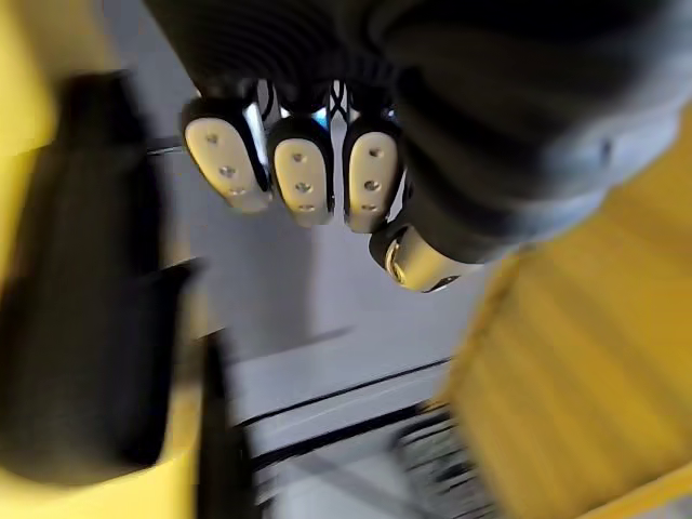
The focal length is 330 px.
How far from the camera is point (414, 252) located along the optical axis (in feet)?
0.29

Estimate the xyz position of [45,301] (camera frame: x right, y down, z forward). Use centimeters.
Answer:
(-7.4, 0.8, 7.6)

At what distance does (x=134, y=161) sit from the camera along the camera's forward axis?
10.4cm

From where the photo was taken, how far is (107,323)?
0.279ft

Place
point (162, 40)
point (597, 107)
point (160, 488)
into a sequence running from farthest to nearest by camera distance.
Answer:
point (162, 40) > point (160, 488) > point (597, 107)

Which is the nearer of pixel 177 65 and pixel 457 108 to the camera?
pixel 457 108

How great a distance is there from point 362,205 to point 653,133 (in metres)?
0.07

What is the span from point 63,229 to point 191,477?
6.31 inches

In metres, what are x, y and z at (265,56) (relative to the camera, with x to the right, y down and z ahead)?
(-0.019, -0.042, 0.065)

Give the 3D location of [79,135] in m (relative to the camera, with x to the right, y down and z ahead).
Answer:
(-0.089, -0.042, 0.103)

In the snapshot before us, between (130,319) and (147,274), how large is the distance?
15 millimetres

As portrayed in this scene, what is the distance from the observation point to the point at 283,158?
88mm

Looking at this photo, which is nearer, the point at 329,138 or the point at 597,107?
the point at 597,107

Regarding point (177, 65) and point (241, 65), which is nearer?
point (241, 65)

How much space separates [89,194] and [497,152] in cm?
10.5

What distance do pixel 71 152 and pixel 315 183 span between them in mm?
74

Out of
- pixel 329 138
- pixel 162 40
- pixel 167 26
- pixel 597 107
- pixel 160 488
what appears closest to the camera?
pixel 597 107

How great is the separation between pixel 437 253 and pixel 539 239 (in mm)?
26

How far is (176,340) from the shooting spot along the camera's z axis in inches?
4.17

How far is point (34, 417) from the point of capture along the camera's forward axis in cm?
7.0

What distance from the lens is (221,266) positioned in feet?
2.02

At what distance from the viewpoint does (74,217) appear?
86 millimetres

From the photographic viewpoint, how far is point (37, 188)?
0.09m
